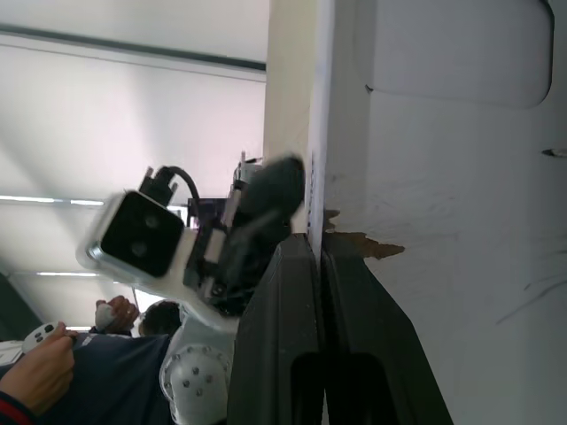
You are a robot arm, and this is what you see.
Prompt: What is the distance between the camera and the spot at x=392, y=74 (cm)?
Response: It's 12.4cm away.

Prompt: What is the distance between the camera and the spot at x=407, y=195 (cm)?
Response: It's 12.0cm away.

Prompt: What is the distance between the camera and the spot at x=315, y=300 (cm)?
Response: It's 7.4cm away.

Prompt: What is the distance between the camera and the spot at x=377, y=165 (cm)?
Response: It's 11.9cm away.

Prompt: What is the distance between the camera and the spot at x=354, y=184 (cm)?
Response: It's 11.4cm away.

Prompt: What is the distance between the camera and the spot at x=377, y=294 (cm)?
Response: It's 6.9cm away.

